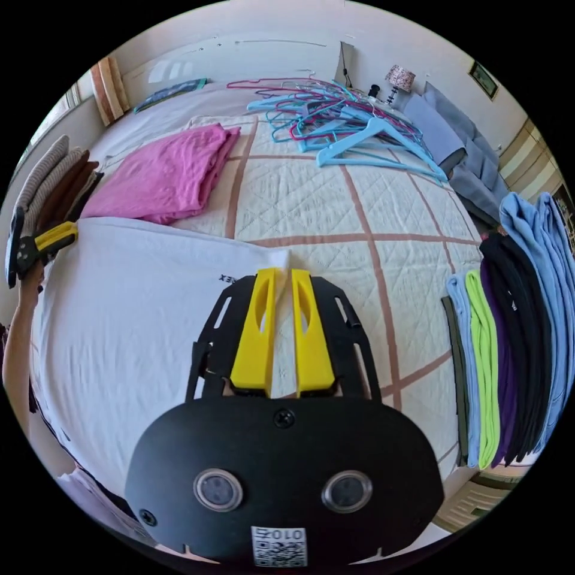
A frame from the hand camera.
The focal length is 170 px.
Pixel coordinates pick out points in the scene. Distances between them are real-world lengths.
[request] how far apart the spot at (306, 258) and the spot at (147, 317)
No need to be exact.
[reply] about 22 centimetres
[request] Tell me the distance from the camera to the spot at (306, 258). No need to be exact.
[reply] about 20 centimetres
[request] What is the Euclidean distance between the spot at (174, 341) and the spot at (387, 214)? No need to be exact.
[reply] about 37 centimetres
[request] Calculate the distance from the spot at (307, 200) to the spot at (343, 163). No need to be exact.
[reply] about 15 centimetres
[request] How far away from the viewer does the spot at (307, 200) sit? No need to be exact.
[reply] about 23 centimetres
